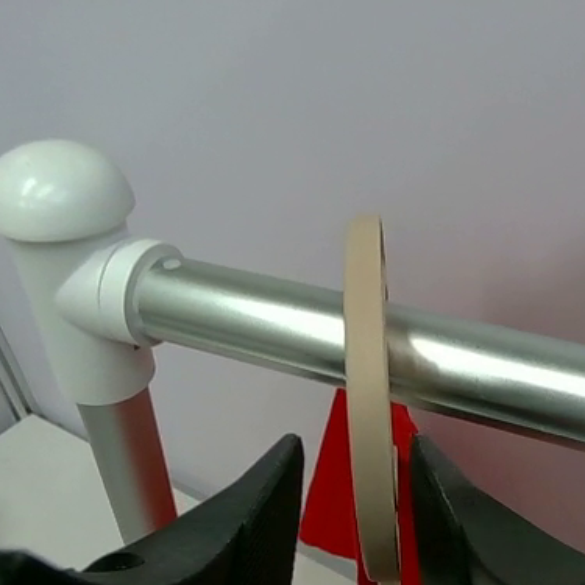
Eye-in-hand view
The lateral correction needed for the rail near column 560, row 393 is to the right.
